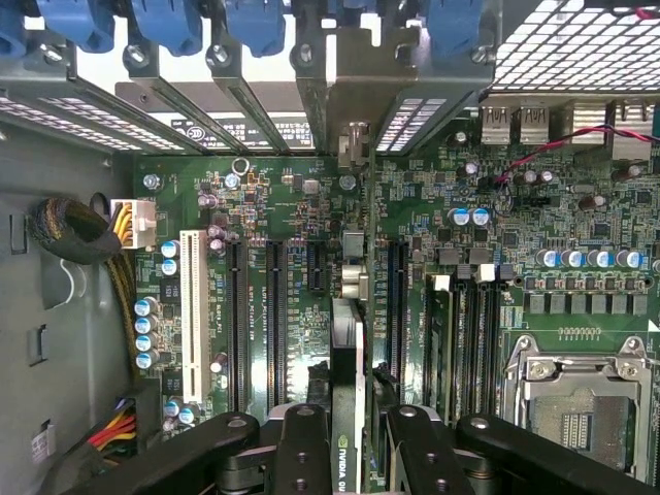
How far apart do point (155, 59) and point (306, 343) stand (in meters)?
0.15

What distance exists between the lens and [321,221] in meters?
0.21

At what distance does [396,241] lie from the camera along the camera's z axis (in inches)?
8.11

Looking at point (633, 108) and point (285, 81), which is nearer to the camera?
point (285, 81)

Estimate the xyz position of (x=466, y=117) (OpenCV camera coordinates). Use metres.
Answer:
(0.061, -0.060, 0.179)

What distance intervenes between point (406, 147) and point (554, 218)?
0.282 ft

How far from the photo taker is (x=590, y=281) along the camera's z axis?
0.668ft

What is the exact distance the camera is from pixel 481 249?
0.20 metres

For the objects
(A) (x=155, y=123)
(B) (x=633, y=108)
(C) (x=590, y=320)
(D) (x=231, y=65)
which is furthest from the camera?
(C) (x=590, y=320)

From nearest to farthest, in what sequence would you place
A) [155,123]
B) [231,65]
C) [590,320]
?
1. [231,65]
2. [155,123]
3. [590,320]

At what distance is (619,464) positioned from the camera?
0.21 metres

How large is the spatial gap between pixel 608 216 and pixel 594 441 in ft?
0.39

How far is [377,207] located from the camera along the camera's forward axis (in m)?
0.21

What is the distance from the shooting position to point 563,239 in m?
0.20

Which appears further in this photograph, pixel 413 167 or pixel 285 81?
pixel 413 167

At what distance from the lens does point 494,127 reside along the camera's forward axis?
186 millimetres

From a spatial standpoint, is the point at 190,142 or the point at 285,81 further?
the point at 190,142

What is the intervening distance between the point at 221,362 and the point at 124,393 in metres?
0.05

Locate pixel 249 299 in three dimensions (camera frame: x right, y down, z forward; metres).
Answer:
(-0.041, 0.024, 0.209)

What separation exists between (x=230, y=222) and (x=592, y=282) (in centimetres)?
18.6

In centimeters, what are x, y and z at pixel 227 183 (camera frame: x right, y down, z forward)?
(-5.2, -3.5, 20.6)

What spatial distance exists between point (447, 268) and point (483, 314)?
0.03 meters

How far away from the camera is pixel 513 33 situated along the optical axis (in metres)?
0.12
